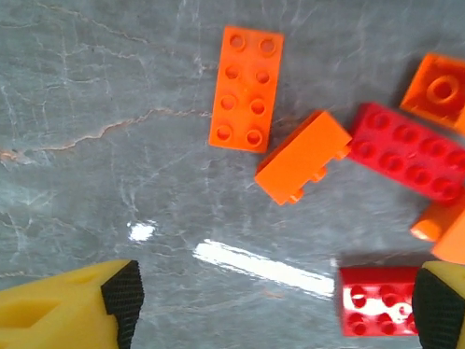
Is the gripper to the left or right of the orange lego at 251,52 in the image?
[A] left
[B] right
[B]
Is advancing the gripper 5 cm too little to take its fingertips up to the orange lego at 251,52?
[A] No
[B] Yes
[B]
